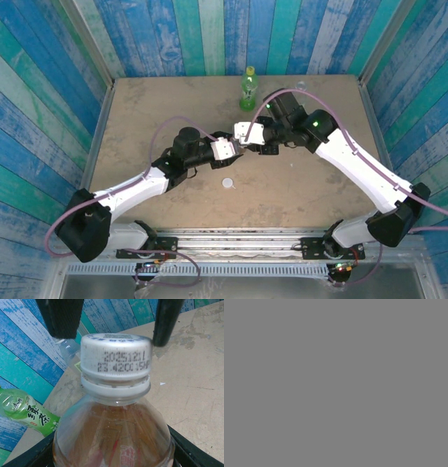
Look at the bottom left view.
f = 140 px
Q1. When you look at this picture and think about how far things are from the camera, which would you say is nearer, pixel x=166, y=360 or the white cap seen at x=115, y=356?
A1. white cap seen at x=115, y=356

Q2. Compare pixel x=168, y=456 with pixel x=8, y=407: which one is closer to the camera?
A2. pixel x=168, y=456

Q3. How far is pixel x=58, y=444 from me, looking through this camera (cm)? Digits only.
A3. 6.4

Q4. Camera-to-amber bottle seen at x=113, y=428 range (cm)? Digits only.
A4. 5.9

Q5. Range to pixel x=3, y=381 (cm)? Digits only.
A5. 47.3

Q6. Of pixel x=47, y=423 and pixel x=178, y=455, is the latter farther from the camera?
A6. No

